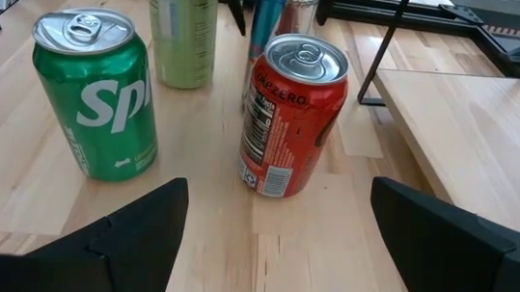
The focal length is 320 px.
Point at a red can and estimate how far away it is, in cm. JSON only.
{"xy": [296, 97], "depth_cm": 18.5}
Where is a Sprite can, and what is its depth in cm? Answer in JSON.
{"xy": [90, 52], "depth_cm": 17.4}
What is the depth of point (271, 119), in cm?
20.0
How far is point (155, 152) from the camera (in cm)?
27.1
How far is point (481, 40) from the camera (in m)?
0.519
